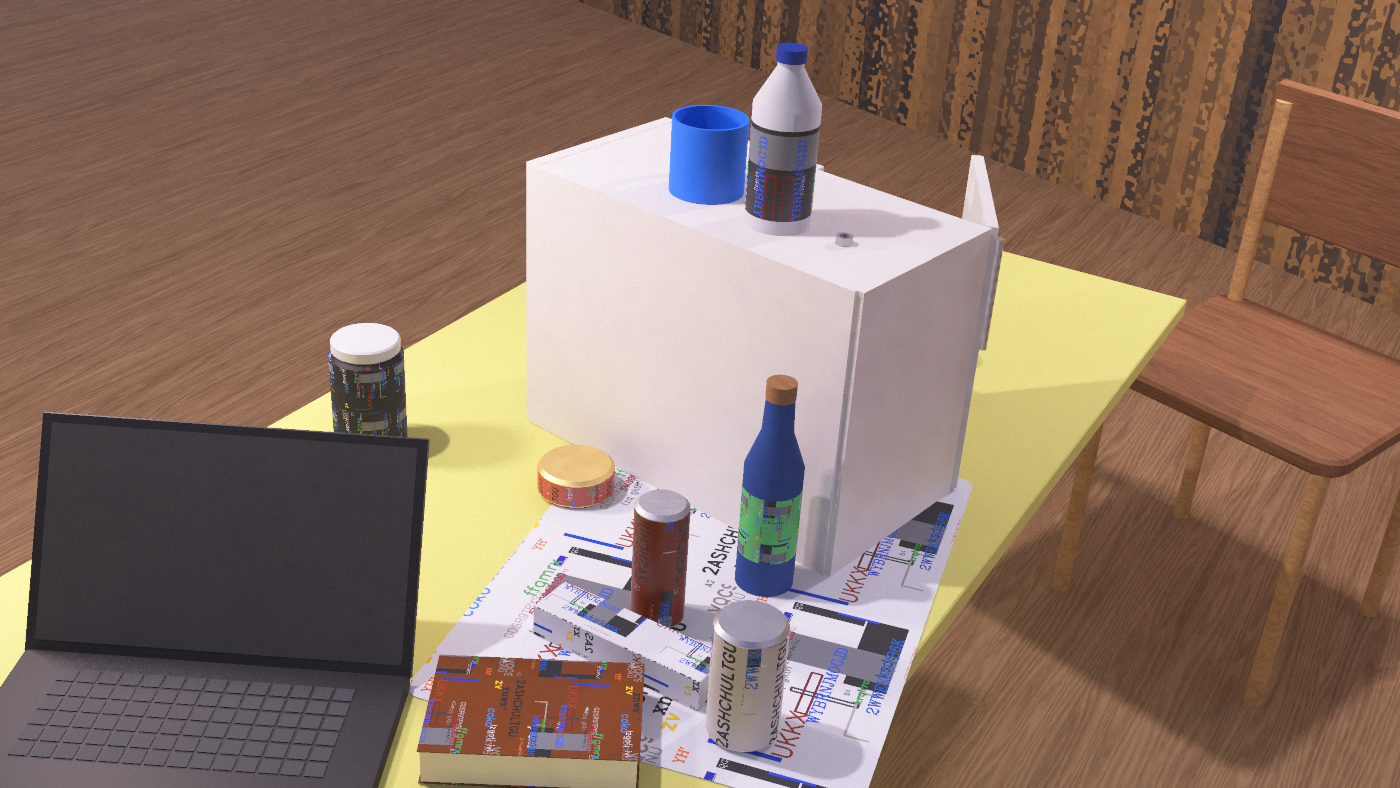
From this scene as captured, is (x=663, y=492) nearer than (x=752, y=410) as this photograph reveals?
Yes

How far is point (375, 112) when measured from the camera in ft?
15.223

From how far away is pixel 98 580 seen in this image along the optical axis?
1.375 metres

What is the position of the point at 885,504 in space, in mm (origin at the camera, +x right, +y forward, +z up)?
(196, 1601, -117)

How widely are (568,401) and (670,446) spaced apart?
157mm

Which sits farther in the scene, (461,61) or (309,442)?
(461,61)

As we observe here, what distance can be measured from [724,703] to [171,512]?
0.531 metres

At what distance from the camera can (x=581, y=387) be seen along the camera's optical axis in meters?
1.718

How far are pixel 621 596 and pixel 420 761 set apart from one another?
0.313 m

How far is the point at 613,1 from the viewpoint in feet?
18.812

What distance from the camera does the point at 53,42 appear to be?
16.636 feet

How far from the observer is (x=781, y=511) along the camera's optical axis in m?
1.477

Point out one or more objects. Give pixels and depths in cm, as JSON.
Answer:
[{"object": "laptop", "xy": [215, 606], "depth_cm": 137.3}, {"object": "bottle", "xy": [771, 497], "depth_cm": 146.8}]

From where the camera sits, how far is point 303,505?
4.508ft

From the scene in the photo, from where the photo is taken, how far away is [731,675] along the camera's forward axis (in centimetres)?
128.4

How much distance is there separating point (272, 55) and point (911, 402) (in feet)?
13.297

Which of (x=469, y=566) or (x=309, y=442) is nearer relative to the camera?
(x=309, y=442)

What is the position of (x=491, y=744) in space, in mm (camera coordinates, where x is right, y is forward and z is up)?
(-174, 1266, -293)
